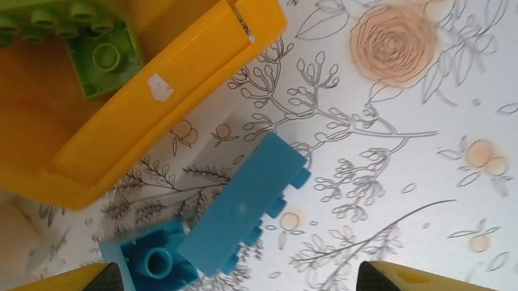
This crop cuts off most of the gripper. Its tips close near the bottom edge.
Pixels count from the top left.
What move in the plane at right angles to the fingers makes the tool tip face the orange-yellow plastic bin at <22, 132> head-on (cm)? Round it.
Left: 9 cm, then up: 2 cm.

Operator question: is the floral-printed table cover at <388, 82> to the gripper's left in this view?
No.

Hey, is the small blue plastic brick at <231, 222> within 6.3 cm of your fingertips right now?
Yes.

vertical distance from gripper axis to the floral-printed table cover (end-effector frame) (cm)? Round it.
Up: 3 cm.

